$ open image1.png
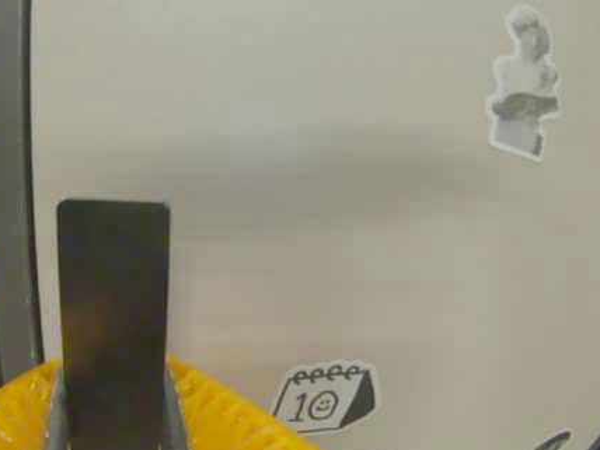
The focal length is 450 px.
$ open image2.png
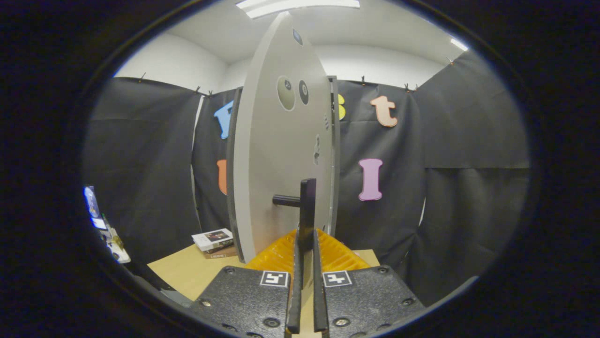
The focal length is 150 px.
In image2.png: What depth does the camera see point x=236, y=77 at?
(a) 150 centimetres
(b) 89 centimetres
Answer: (b) 89 centimetres
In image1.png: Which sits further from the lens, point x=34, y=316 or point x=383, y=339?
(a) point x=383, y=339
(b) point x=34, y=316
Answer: (a) point x=383, y=339
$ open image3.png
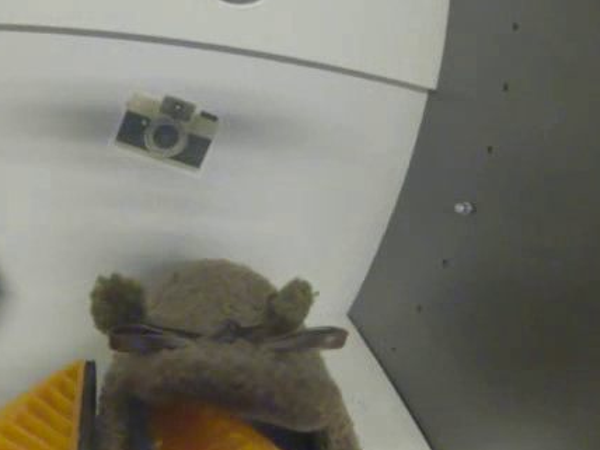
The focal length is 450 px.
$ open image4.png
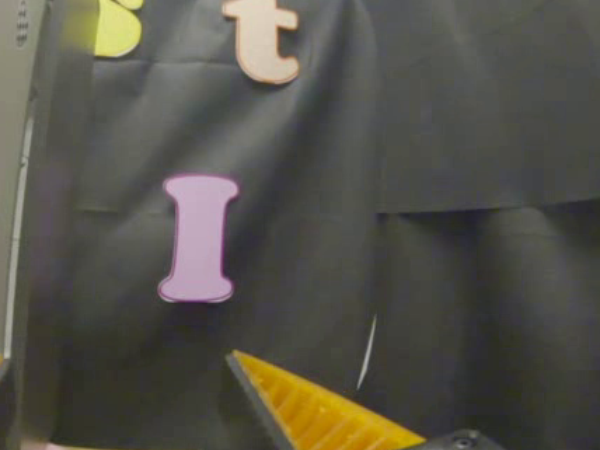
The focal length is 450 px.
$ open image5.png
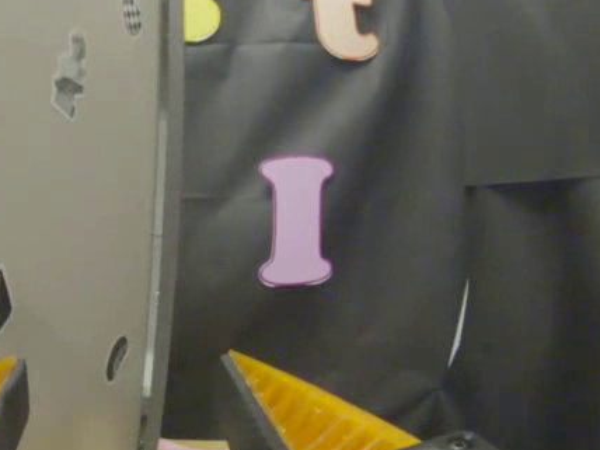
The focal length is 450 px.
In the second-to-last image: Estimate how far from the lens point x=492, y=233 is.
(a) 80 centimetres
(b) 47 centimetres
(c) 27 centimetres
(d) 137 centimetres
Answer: (a) 80 centimetres
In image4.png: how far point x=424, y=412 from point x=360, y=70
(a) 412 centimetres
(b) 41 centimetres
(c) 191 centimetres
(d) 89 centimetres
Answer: (d) 89 centimetres
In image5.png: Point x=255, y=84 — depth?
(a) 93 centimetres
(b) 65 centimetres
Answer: (a) 93 centimetres
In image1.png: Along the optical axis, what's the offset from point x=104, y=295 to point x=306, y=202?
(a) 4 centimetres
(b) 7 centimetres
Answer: (a) 4 centimetres
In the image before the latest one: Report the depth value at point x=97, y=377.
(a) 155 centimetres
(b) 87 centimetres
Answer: (b) 87 centimetres
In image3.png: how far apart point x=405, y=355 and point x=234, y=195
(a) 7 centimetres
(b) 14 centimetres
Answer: (b) 14 centimetres
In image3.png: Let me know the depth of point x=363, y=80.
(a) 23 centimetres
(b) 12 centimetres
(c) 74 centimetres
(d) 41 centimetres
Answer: (a) 23 centimetres
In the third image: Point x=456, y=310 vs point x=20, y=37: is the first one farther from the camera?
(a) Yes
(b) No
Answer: (a) Yes
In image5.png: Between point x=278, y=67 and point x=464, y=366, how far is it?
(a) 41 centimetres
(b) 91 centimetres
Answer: (b) 91 centimetres
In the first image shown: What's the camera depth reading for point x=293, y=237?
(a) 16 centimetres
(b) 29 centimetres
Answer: (a) 16 centimetres
